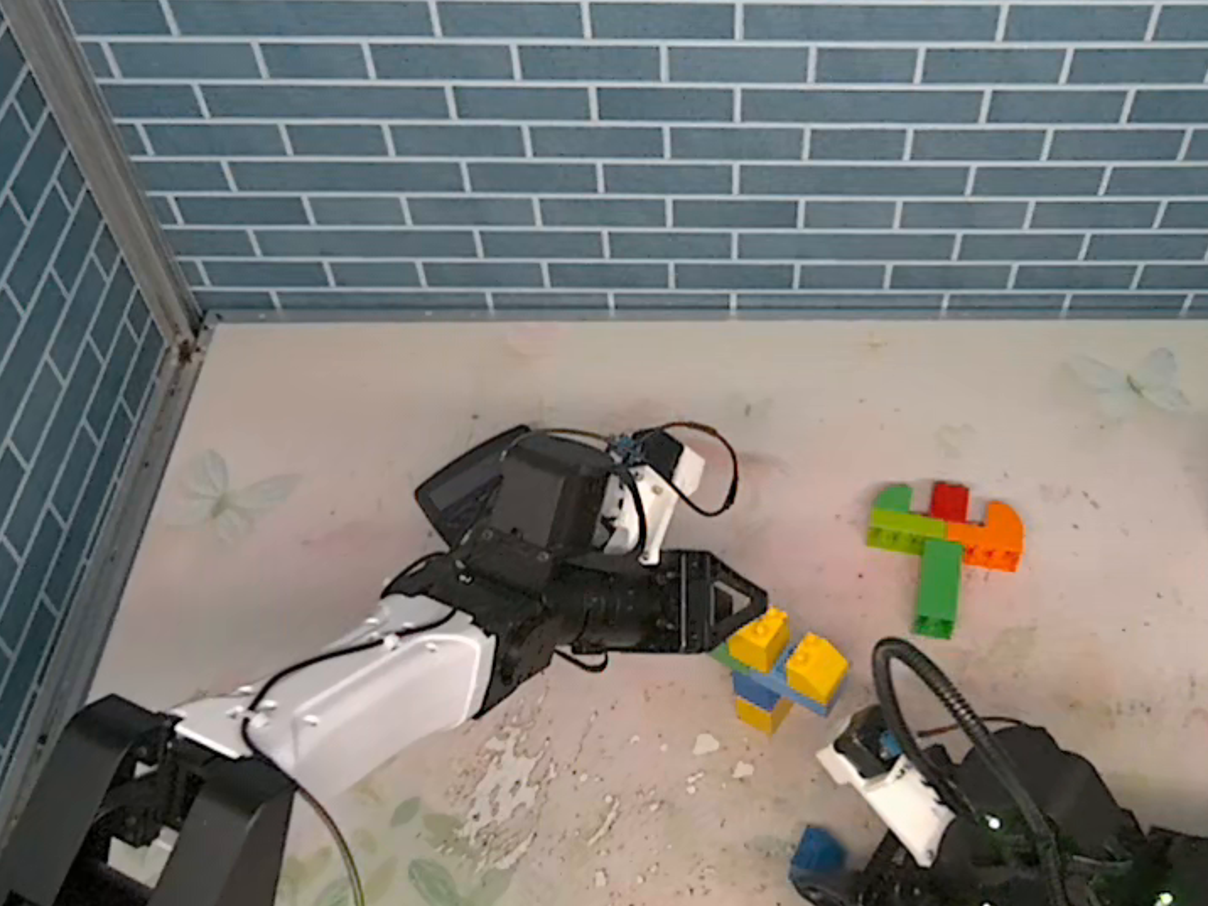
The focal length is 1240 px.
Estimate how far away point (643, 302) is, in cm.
126.7
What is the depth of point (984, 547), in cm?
104.2
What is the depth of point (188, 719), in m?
0.50
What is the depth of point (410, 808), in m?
0.92
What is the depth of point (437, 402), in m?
1.17
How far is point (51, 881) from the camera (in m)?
0.46
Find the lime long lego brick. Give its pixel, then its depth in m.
(898, 532), 1.059 m
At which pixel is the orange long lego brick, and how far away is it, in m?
(997, 544), 1.043 m
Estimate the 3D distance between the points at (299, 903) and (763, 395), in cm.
58.2
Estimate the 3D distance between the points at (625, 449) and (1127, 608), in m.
0.46
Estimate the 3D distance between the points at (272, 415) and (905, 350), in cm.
60.5
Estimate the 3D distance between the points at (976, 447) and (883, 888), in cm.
50.8
